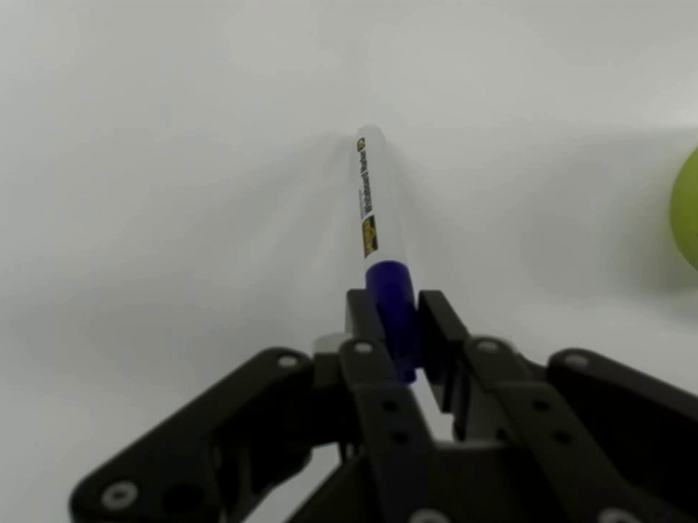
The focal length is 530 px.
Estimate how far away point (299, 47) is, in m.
0.248
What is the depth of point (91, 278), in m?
0.261
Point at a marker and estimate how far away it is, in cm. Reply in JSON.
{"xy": [388, 282], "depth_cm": 17.2}
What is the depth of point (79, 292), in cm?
26.2
